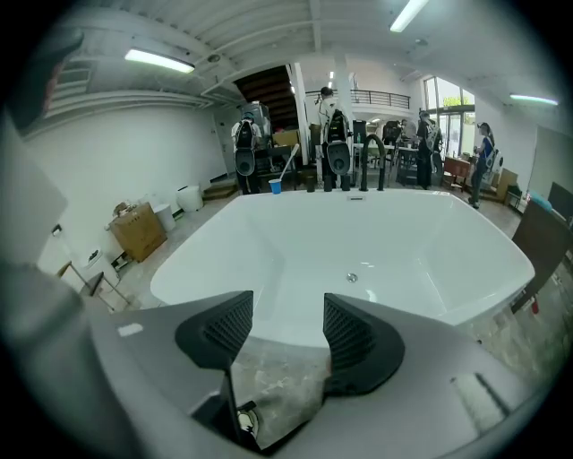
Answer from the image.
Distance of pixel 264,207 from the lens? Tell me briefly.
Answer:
Maybe 2.2 ft.
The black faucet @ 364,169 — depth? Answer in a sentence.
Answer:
The black faucet @ 364,169 sits about 2.0 ft away.
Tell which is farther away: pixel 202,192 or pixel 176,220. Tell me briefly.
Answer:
pixel 202,192
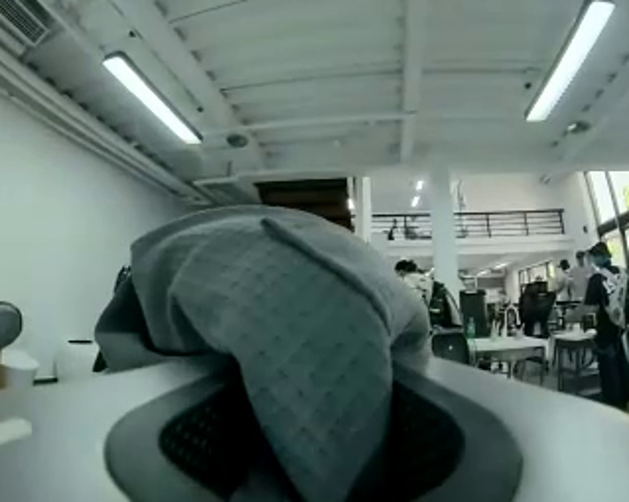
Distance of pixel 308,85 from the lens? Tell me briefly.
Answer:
Maybe 7.2 ft.
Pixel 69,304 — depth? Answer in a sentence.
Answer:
Pixel 69,304 sits about 8.1 ft away.
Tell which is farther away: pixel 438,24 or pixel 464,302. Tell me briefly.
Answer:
pixel 464,302
